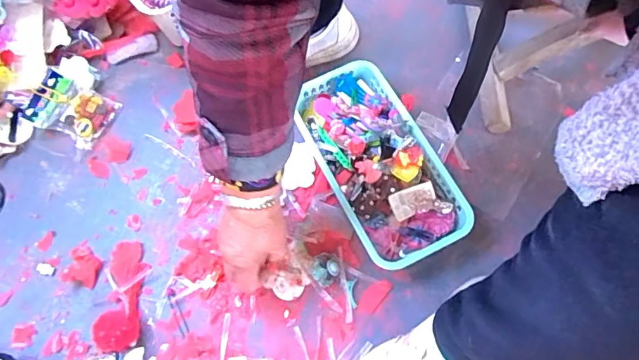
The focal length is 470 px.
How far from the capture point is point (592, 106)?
18.9 centimetres

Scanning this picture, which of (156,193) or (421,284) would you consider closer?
(421,284)

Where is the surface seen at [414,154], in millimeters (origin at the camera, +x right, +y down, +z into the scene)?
(113, -30, 558)

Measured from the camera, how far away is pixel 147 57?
0.702 m

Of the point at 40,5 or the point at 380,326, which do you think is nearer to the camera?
the point at 380,326

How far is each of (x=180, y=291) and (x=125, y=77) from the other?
33.6 cm

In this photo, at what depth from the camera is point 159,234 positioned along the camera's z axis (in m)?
0.594

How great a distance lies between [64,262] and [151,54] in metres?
0.322

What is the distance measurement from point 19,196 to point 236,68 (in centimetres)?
44.3

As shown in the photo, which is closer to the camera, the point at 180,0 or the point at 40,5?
the point at 180,0

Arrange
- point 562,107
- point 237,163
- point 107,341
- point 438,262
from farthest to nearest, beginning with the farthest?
point 562,107 → point 438,262 → point 107,341 → point 237,163

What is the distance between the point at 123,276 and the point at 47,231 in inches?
4.97

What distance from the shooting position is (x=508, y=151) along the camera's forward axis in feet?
2.013

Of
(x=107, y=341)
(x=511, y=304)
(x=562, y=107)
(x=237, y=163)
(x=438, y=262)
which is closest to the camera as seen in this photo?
(x=511, y=304)

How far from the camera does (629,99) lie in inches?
6.91

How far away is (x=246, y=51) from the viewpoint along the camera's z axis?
34.5 centimetres

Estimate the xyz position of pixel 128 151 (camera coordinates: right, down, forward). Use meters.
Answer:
(-0.263, -0.040, 0.643)

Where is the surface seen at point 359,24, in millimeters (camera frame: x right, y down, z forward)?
(58, -229, 687)

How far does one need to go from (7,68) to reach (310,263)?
0.488m

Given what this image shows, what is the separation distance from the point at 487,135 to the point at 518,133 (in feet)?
0.142

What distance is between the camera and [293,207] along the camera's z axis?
1.947ft

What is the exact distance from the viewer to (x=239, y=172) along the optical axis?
42.9cm

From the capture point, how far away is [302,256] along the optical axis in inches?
22.35
